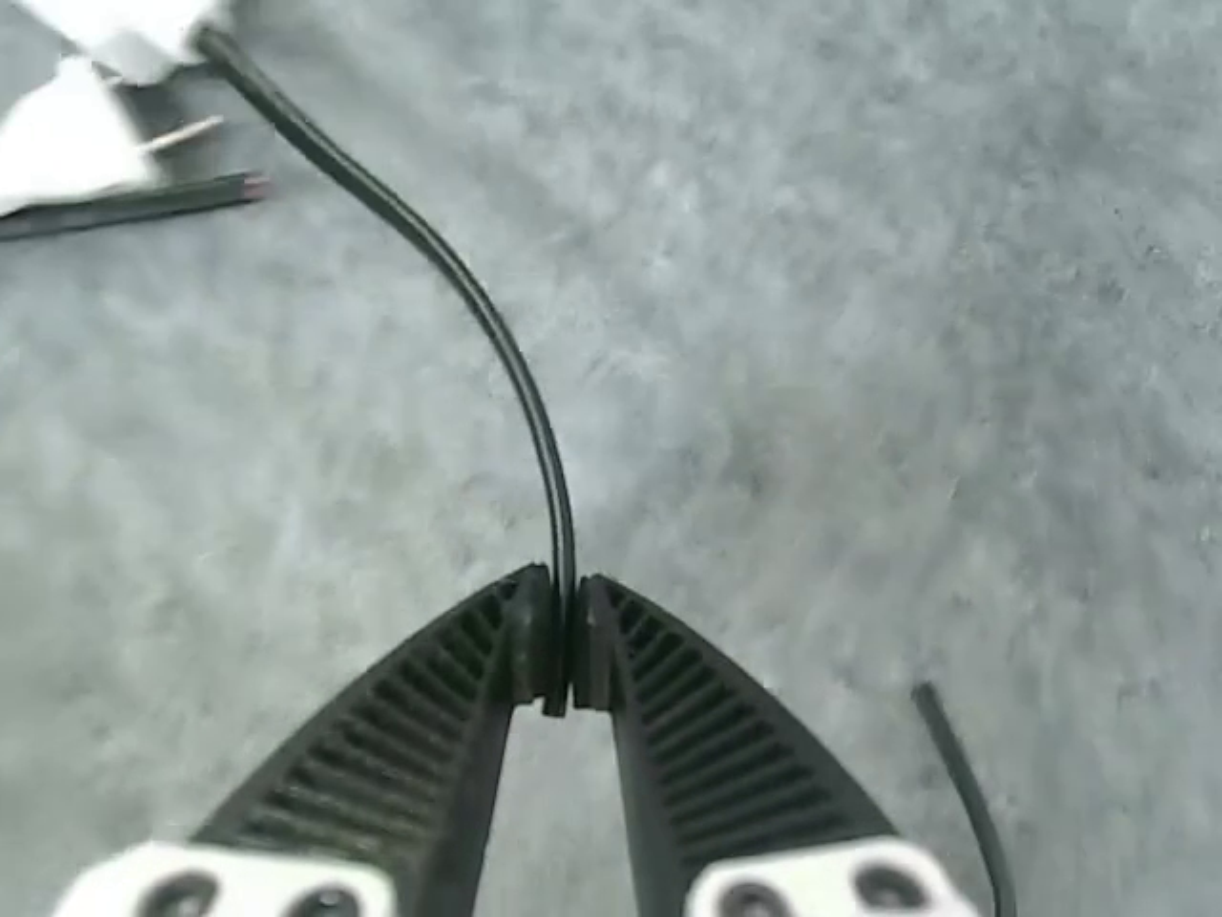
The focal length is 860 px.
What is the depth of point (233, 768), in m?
0.18
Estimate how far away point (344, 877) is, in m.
0.07
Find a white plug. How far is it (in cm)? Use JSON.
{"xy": [69, 142], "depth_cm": 15.7}
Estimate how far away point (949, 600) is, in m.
0.20
